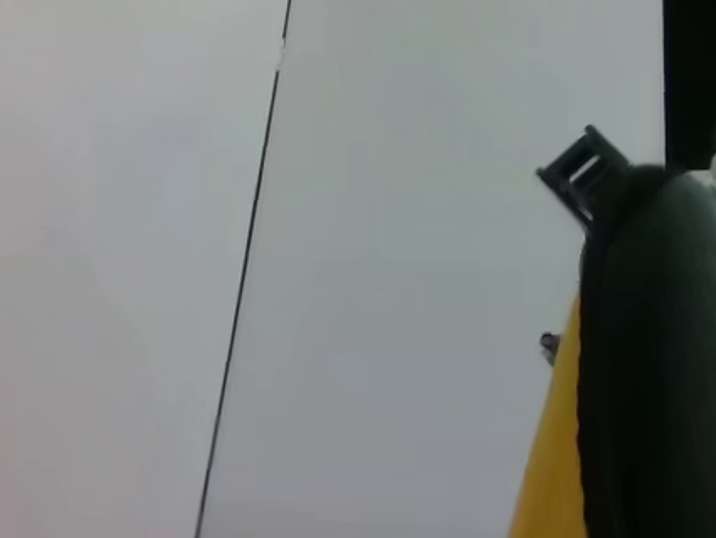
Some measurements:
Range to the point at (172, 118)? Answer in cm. 79
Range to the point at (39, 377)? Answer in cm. 64
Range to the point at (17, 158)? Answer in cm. 62
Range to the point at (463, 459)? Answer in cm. 81
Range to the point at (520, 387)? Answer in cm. 83
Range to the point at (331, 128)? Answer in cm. 94
